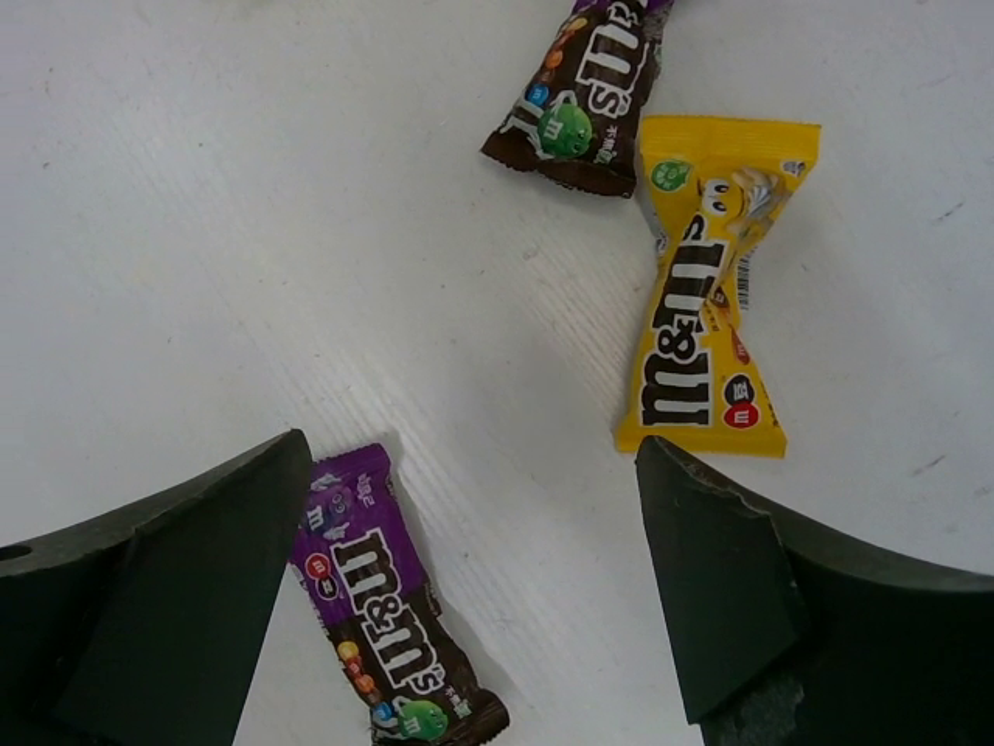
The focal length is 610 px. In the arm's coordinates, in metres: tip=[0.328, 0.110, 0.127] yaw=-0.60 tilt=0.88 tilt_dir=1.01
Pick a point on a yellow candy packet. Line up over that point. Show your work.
Yellow candy packet: pixel (722, 177)
Spot straight below the gripper: (494, 419)
Error right in the image ≈ 0.084 m
Error up in the image ≈ 0.090 m
Image right, in the arm's axes = (cos(yaw), sin(yaw)) = (cos(-0.60), sin(-0.60)) = (0.825, -0.565)
Image up, in the arm's axes = (-sin(yaw), cos(yaw)) = (0.565, 0.825)
Move = error right × image right + error up × image up = 0.084 × (0.825, -0.565) + 0.090 × (0.565, 0.825) = (0.120, 0.027) m
Target = tip + move = (0.328, 0.110) + (0.120, 0.027) = (0.448, 0.137) m
Distance to move = √(0.120² + 0.027²) = 0.123 m
Lined up before moving (within 0.02 m)? 0.123 ≥ 0.02, so no
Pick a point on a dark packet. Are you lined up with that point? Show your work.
Dark packet: pixel (361, 571)
Spot straight below the gripper: (494, 419)
Error right in the image ≈ -0.053 m
Error up in the image ≈ -0.061 m
Image right, in the arm's axes = (cos(yaw), sin(yaw)) = (cos(-0.60), sin(-0.60)) = (0.825, -0.565)
Image up, in the arm's axes = (-sin(yaw), cos(yaw)) = (0.565, 0.825)
Move = error right × image right + error up × image up = -0.053 × (0.825, -0.565) + (-0.061) × (0.565, 0.825) = (-0.078, -0.020) m
Target = tip + move = (0.328, 0.110) + (-0.078, -0.020) = (0.250, 0.090) m
Distance to move = √((-0.078)² + (-0.020)²) = 0.081 m
Lined up (within 0.02 m)? 0.081 ≥ 0.02, so no
